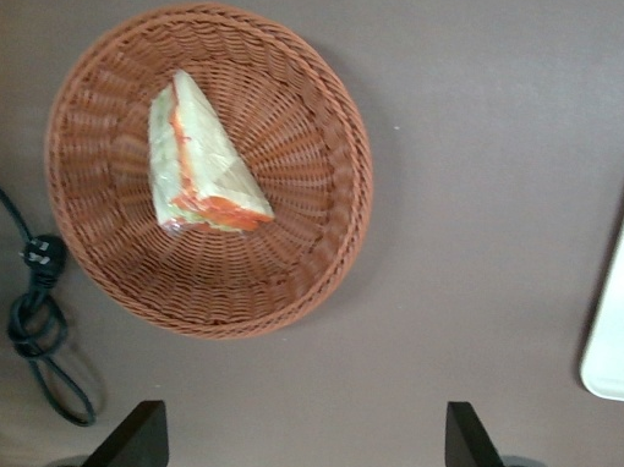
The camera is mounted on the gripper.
<question>depth of the point at (469, 281)</question>
<answer>0.473 m</answer>
<question>Can you tell how far the basket at (318, 274) is from the camera?</question>
<answer>0.440 m</answer>
<question>Tell me the distance from the camera to the sandwich at (201, 160).</question>
<answer>0.370 m</answer>
<question>Along the viewing direction, how far away is the point at (404, 170)?</question>
<answer>0.457 m</answer>
